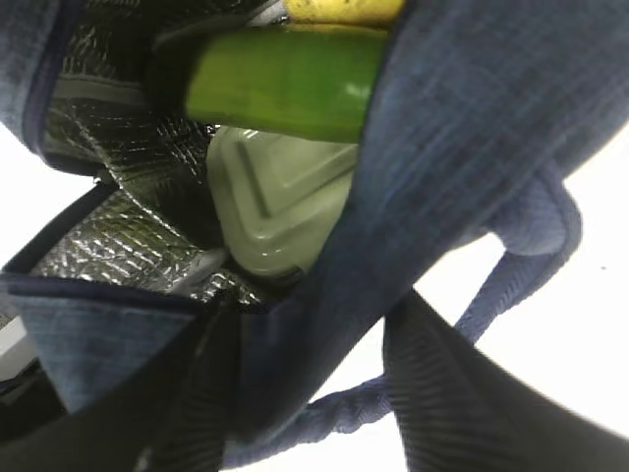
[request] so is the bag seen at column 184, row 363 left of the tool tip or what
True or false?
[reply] True
